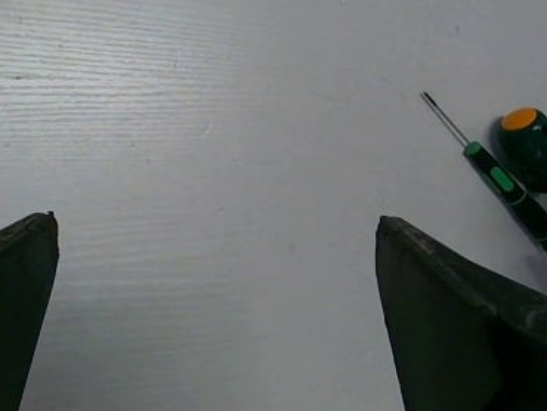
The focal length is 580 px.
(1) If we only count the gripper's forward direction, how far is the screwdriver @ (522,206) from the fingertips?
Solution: 14.2 centimetres.
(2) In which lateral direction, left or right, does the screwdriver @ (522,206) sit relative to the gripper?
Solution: Right.
